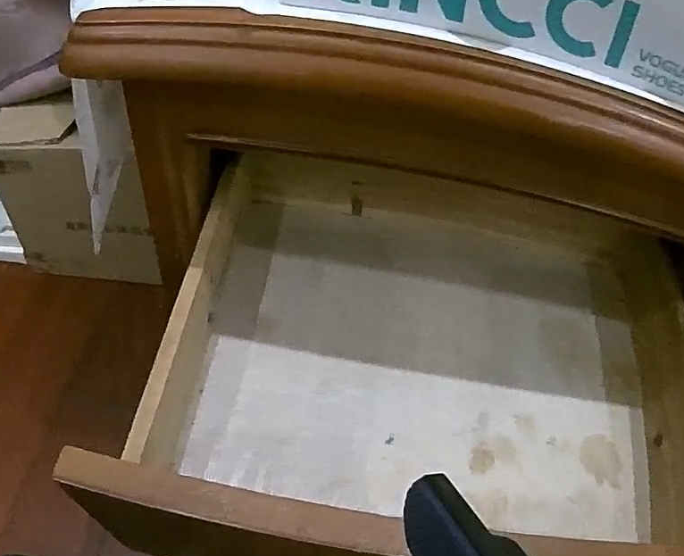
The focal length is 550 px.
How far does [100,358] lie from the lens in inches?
25.16

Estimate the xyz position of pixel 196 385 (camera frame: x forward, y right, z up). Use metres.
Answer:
(0.348, -0.094, -0.071)

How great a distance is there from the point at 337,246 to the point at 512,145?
197 mm

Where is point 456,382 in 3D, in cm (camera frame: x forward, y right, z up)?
(38.1, 8.3, -7.1)

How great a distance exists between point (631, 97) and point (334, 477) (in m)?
0.271

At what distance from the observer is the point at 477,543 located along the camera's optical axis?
0.086 meters

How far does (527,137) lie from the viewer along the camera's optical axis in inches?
10.69

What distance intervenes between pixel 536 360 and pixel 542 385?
2.1 centimetres

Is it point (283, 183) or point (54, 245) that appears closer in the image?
point (283, 183)

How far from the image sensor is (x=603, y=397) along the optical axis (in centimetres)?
38.8

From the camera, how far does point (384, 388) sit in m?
0.370

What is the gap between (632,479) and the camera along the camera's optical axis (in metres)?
0.348

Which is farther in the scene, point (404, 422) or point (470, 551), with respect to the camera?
point (404, 422)

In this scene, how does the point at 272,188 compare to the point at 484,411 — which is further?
the point at 272,188

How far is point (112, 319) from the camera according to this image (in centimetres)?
67.9

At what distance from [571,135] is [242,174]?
0.253m

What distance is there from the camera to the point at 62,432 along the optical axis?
1.860ft

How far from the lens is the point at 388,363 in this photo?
38.3 cm

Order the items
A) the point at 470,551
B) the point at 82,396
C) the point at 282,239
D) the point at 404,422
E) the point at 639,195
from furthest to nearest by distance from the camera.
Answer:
the point at 82,396 > the point at 282,239 > the point at 404,422 > the point at 639,195 > the point at 470,551

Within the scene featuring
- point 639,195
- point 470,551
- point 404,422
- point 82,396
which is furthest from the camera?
point 82,396

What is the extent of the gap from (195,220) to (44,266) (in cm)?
46.6

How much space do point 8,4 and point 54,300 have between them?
16.45 inches

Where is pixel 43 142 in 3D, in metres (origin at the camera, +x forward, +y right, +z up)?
(0.541, -0.326, 0.161)
